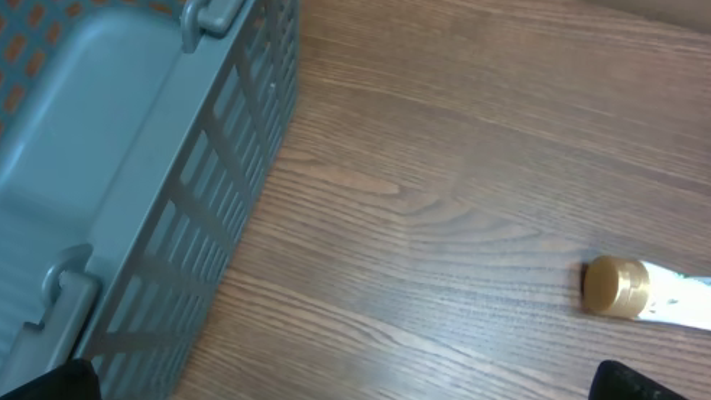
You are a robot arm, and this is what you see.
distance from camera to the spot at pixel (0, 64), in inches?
About 15.2 inches
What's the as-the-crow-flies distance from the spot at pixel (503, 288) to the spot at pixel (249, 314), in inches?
About 8.8 inches
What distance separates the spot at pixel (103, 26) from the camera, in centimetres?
About 45.5 centimetres
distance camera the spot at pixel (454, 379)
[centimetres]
About 39.0 centimetres
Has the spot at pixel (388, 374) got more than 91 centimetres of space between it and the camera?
Nope
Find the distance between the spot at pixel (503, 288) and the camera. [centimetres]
About 41.4 centimetres
